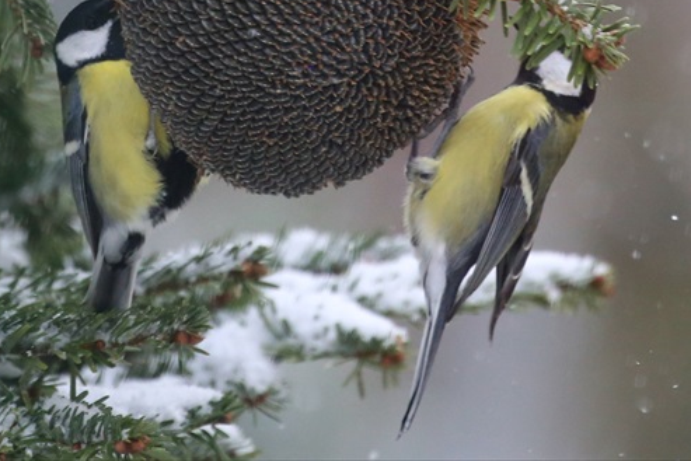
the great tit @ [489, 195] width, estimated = 52mm
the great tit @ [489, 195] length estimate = 154mm
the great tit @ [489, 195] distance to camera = 703mm
